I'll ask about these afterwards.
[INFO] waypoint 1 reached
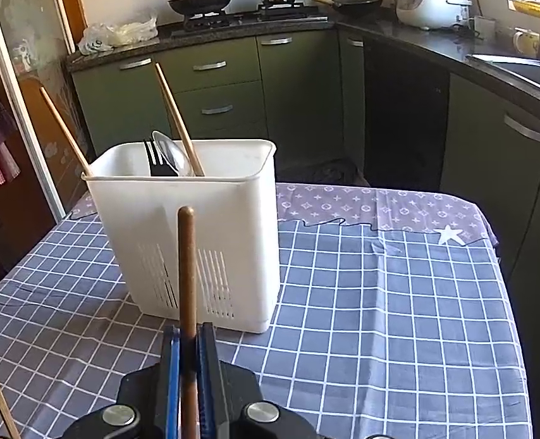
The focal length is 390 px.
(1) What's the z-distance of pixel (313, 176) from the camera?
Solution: 198.9 cm
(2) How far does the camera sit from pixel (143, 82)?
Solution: 165.4 cm
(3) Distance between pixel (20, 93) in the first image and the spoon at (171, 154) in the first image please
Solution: 113.9 cm
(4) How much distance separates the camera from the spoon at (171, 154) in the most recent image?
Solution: 29.3 cm
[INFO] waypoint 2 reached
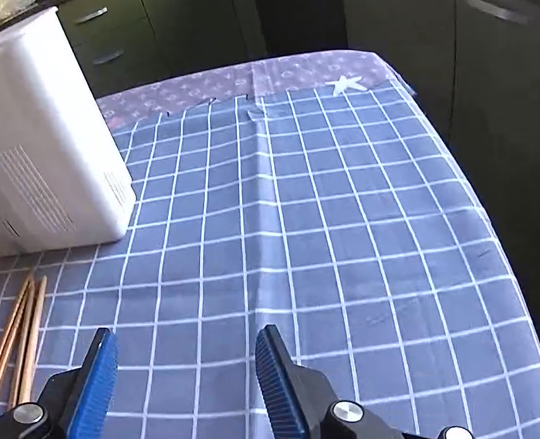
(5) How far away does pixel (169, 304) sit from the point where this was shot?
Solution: 21.4 cm
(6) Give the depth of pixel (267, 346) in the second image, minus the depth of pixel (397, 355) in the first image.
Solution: -20.0 cm
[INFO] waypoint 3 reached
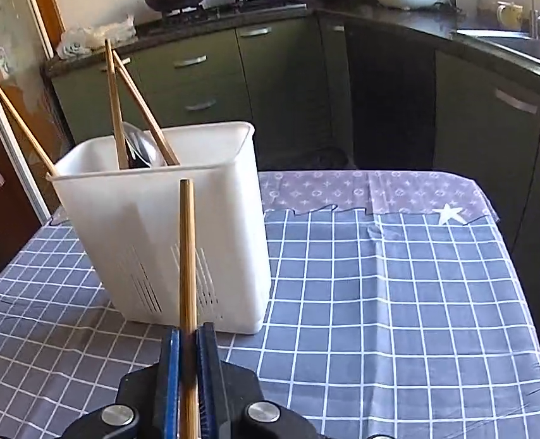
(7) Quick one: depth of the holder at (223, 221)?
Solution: 23.7 cm
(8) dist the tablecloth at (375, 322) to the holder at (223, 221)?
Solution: 15.5 cm
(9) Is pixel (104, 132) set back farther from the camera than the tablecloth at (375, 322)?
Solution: yes
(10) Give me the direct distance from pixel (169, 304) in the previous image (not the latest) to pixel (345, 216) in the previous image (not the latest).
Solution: 12.0 cm
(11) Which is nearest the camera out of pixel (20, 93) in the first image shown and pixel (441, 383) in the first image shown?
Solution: pixel (441, 383) in the first image shown
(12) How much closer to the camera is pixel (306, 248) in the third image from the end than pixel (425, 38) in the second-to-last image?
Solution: 30.1 cm
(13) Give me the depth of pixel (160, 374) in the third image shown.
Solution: 9.1 cm
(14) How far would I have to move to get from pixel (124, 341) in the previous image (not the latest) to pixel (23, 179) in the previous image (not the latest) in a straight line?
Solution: 12.0 cm
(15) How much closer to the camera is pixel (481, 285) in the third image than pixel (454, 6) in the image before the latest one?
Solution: 28.3 cm
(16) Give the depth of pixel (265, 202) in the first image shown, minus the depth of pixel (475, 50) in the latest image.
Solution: -49.6 cm
